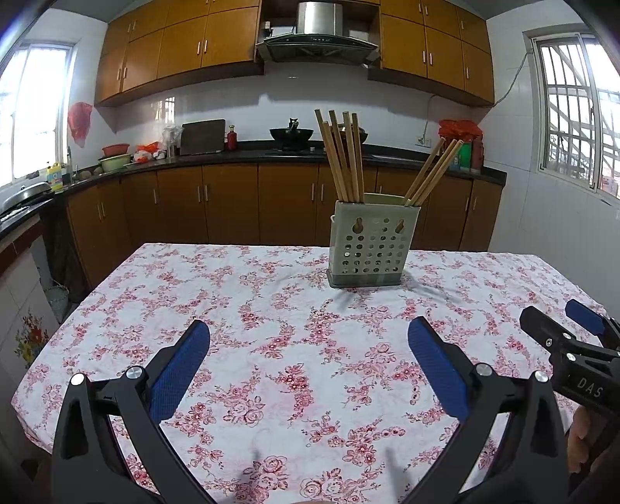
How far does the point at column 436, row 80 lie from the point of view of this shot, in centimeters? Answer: That's 130.0 centimeters.
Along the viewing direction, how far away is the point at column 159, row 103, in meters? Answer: It's roughly 1.617 meters from the lens.
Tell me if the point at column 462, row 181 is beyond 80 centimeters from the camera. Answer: yes
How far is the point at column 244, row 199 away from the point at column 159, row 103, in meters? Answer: Straight line: 1.477 meters.
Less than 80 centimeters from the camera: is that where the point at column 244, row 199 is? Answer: no
